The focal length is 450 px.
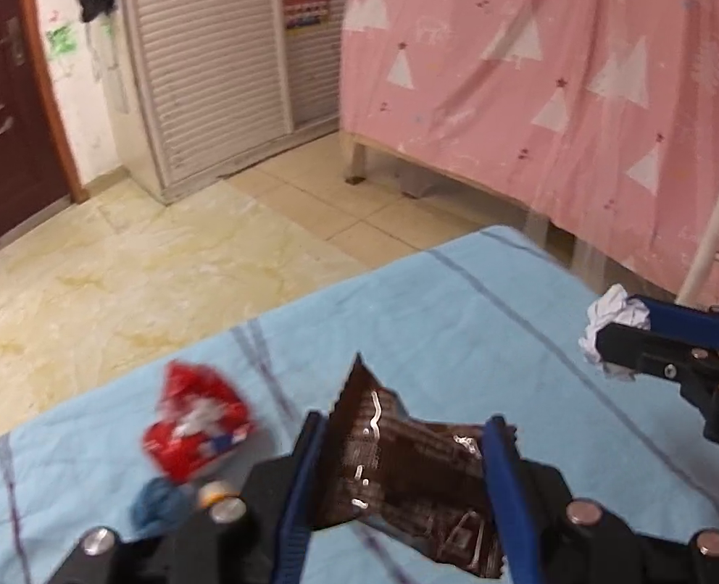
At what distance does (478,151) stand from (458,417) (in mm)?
1356

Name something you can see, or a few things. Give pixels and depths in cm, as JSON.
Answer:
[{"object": "small blue yarn ball", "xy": [159, 507], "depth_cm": 18.1}, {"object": "red printed bag", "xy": [199, 427], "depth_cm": 21.4}, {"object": "dark brown snack wrapper", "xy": [413, 485], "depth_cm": 10.0}, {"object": "desk", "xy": [471, 330], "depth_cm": 29.6}]

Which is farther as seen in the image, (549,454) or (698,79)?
(698,79)

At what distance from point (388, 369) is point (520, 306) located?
0.367 ft

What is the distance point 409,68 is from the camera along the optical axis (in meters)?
1.478

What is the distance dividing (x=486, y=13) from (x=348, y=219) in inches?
37.53

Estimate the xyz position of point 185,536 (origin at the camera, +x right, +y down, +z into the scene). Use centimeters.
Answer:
(-3.2, 4.3, 6.7)

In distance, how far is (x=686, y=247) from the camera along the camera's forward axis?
1032 mm

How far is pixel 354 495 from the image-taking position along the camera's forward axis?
0.098 metres

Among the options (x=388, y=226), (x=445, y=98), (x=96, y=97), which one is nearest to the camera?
(x=445, y=98)

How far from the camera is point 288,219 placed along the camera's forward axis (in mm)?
1808

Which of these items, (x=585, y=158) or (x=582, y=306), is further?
(x=585, y=158)

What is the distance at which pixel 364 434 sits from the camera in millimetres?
107

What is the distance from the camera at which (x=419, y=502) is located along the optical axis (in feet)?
0.322

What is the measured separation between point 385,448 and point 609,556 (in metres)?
0.060

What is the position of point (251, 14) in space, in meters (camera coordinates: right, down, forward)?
(-0.535, -1.303, 1.761)

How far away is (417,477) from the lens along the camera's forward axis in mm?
101

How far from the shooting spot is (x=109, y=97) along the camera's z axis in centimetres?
185.8
